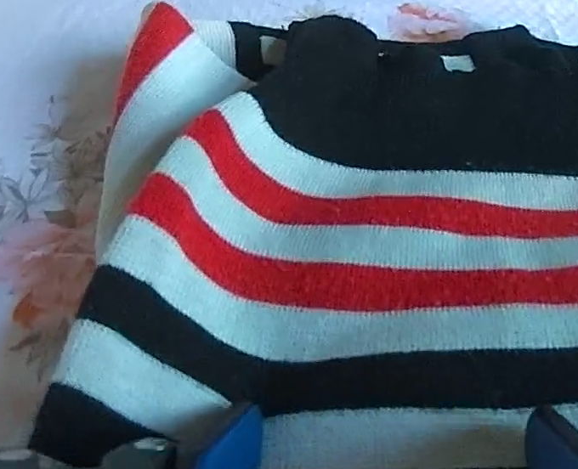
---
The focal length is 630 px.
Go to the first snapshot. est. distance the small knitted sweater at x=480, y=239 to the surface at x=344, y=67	113 mm
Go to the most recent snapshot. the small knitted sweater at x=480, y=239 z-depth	203 mm
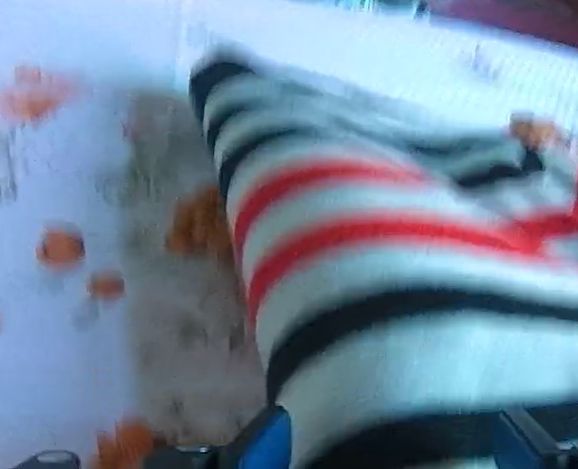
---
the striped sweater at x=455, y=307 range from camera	174 mm
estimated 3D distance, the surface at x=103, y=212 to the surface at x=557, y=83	454 mm
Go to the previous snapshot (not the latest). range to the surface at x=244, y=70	287 mm
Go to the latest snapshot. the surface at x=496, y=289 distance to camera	187 mm
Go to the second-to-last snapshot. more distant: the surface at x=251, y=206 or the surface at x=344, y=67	The surface at x=344, y=67
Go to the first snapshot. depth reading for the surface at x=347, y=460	147 mm
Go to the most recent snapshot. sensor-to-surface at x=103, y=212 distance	283 mm
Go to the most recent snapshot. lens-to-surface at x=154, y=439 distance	201 mm
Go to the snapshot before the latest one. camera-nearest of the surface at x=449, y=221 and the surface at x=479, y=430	The surface at x=479, y=430
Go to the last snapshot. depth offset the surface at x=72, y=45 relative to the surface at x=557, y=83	-164 mm
